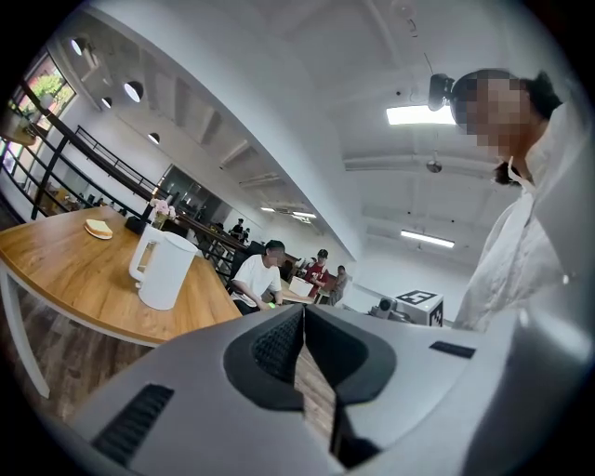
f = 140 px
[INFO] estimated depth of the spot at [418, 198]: 8.0 feet.
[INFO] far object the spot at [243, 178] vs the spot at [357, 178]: The spot at [243, 178].
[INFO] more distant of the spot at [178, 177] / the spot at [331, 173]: The spot at [178, 177].
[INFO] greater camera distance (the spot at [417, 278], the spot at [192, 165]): The spot at [192, 165].
